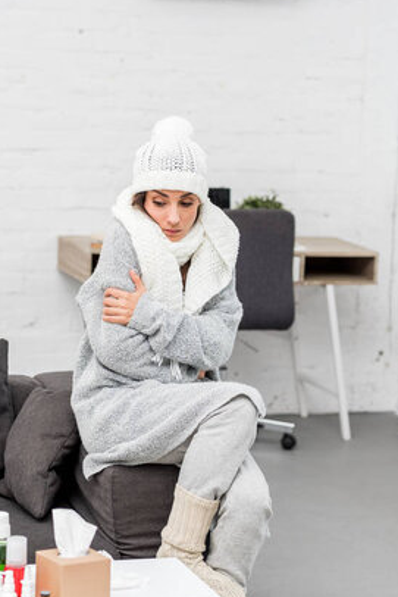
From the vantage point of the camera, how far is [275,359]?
19.0ft

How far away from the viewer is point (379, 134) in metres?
5.81

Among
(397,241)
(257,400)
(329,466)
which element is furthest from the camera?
(397,241)

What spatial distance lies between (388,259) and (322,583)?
2.48 meters

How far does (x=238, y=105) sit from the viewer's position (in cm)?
558

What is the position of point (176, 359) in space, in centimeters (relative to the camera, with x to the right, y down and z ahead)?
(-5, 14, 316)

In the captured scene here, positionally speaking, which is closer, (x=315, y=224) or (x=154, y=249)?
(x=154, y=249)

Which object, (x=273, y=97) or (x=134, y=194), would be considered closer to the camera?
(x=134, y=194)

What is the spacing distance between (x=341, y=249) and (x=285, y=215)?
19.6 inches

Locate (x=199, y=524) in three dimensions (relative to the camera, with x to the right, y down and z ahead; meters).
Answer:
(0.00, 0.49, 2.89)

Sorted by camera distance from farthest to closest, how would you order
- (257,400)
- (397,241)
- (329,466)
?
1. (397,241)
2. (329,466)
3. (257,400)

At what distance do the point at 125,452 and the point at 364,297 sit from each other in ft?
10.1

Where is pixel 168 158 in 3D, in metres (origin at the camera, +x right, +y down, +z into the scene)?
(-0.07, -0.33, 3.23)

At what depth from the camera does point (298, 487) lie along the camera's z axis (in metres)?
4.67

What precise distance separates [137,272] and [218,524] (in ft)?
2.10

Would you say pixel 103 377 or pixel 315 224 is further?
pixel 315 224

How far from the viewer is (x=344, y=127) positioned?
18.9 feet

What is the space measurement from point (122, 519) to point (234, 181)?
2864 mm

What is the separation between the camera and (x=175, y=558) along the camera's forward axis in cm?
275

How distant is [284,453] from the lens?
514 cm

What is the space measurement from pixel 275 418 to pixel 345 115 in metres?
1.31

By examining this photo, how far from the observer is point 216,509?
294 cm

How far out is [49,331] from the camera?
17.9 feet
